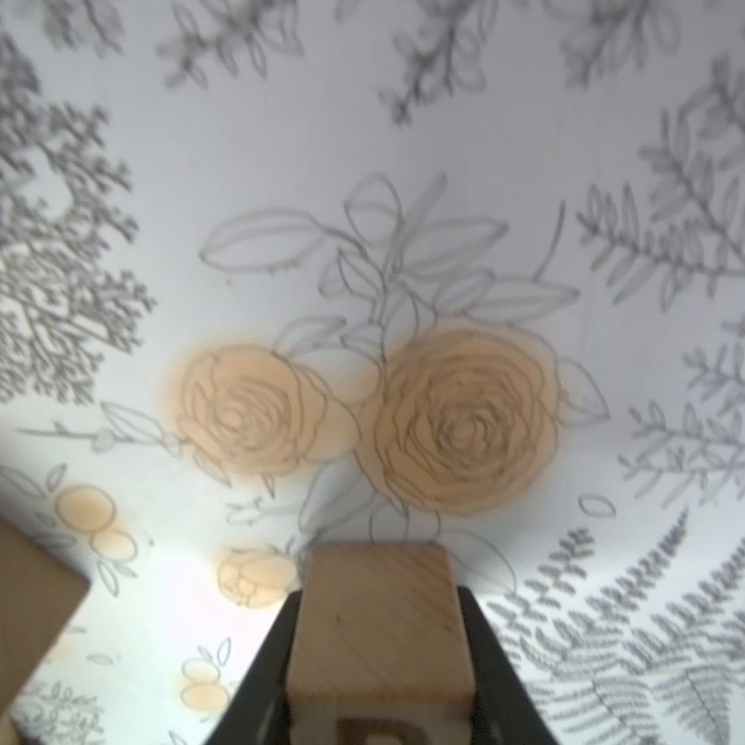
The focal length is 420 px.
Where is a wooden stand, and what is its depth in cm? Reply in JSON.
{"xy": [382, 676], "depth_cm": 7.0}
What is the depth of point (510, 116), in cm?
6.2
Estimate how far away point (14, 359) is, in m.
0.07
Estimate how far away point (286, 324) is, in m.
0.07
